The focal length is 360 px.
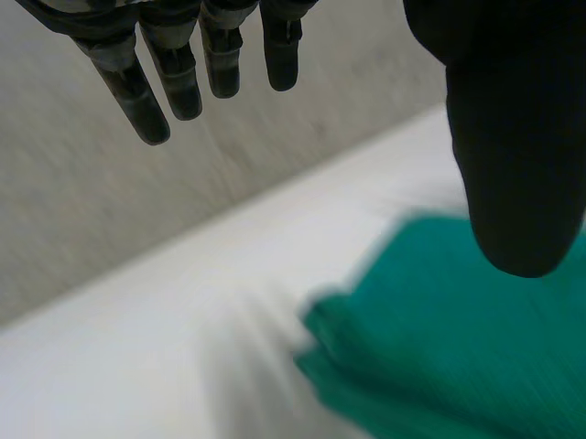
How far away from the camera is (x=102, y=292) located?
1.833 ft

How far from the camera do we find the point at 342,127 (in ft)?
2.433

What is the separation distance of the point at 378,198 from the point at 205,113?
33.7 cm

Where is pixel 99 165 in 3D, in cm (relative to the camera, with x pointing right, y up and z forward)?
(-31.5, 9.3, 57.9)

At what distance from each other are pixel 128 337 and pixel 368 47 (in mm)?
672

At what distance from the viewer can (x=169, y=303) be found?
456 mm

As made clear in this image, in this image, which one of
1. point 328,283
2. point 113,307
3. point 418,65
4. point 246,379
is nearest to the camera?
point 246,379

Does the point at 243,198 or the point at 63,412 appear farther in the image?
the point at 243,198

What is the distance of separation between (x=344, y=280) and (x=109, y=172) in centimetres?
43.9

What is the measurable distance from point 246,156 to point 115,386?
44.1 cm

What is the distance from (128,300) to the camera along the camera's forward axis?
50.2 cm

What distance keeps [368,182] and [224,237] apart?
24.7cm

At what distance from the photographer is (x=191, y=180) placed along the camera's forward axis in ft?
2.113

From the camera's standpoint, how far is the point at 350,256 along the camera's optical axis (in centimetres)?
40.5

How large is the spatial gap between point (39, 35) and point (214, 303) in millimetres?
462

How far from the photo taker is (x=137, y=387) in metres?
0.338

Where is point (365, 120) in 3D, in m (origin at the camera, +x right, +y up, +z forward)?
(0.152, 0.217, 0.760)

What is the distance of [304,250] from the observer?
454 mm

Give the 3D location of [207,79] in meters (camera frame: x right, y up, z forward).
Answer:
(-0.147, 0.245, 0.610)

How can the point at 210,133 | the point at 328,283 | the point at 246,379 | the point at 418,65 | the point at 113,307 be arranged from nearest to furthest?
the point at 246,379
the point at 328,283
the point at 113,307
the point at 210,133
the point at 418,65

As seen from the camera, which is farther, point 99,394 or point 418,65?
point 418,65

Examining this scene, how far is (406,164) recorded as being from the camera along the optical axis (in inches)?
23.04

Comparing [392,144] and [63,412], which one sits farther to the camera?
[392,144]
